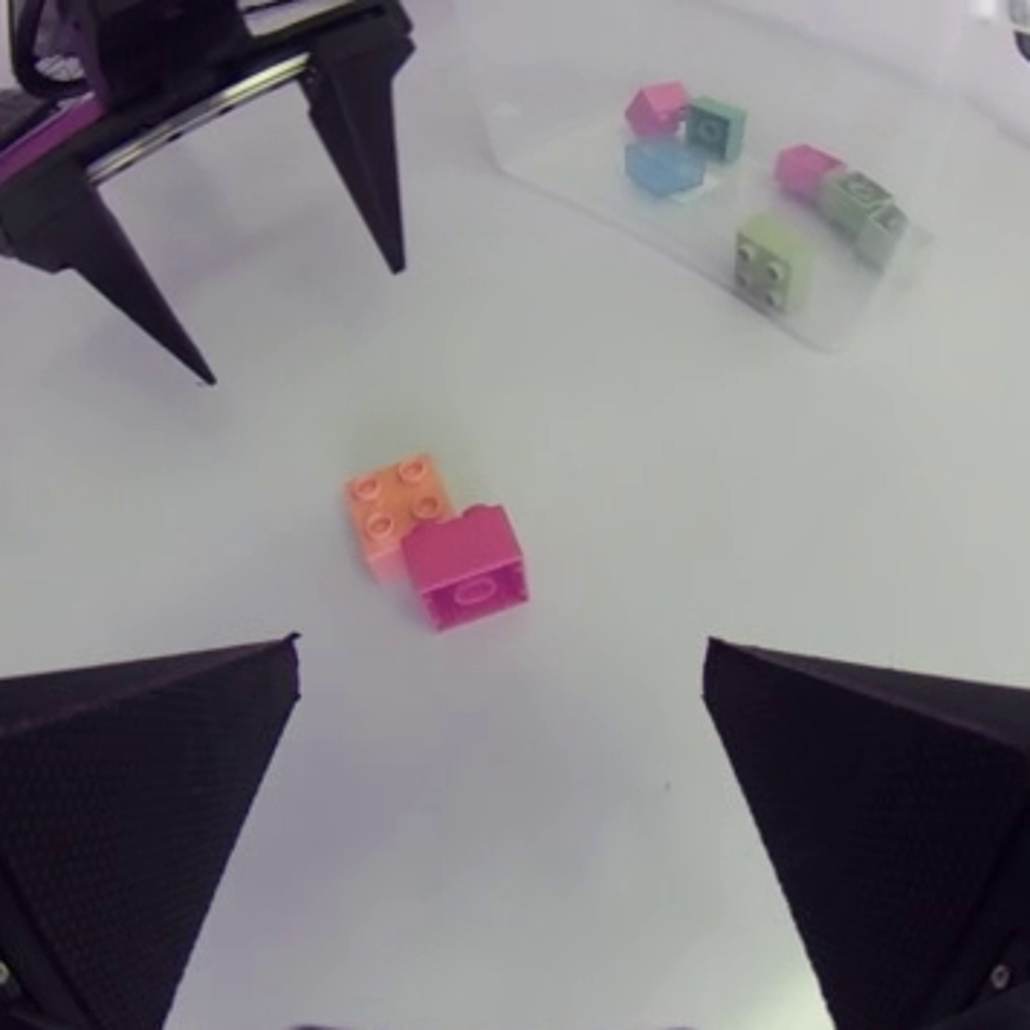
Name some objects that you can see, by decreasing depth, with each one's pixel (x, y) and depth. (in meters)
blue toy brick: [658, 166], 0.262 m
teal toy brick: [773, 261], 0.250 m
magenta toy brick: [658, 108], 0.236 m
teal toy brick: [716, 128], 0.223 m
orange toy brick: [386, 504], 0.210 m
magenta toy brick: [799, 169], 0.208 m
teal toy brick: [880, 238], 0.205 m
teal toy brick: [849, 201], 0.203 m
magenta toy brick: [464, 568], 0.182 m
clear plastic container: [875, 85], 0.154 m

